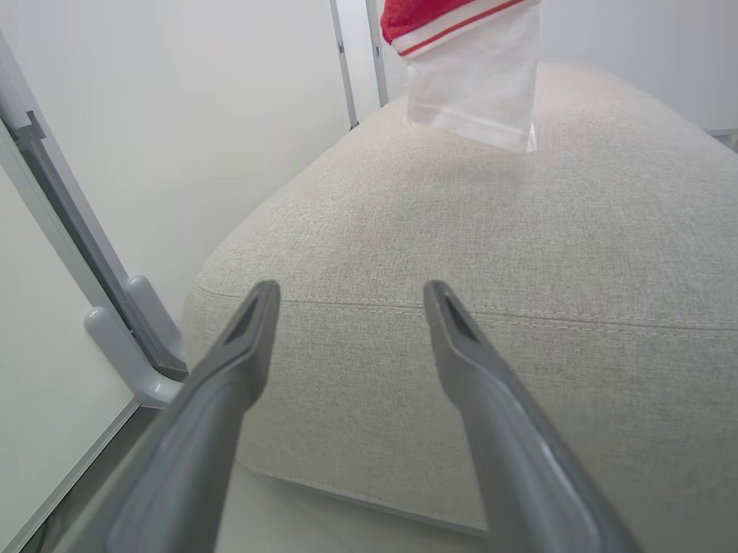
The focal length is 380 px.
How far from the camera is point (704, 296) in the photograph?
0.698 ft

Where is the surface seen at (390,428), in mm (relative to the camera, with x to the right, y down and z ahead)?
(17, 117, 292)

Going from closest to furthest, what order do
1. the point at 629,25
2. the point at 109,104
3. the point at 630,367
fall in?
the point at 630,367
the point at 109,104
the point at 629,25

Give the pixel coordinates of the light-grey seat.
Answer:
(563, 231)

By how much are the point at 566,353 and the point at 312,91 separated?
3.746 feet

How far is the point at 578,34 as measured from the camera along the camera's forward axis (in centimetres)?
103.5

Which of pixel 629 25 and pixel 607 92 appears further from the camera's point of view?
pixel 629 25

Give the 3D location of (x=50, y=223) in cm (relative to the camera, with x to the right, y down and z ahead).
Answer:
(-41.5, -6.9, 46.6)

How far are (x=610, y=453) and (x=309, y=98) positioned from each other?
115.3cm

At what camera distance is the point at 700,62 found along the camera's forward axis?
40.27 inches

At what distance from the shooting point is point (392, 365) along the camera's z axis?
10.53 inches

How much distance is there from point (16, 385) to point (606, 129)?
2.427 ft

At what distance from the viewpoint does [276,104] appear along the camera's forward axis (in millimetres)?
952

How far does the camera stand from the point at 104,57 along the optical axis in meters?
0.517

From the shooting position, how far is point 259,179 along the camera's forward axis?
0.901 metres

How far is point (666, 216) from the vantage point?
25.6 centimetres

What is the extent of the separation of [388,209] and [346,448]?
0.698 feet

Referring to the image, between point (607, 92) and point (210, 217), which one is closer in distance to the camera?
point (607, 92)
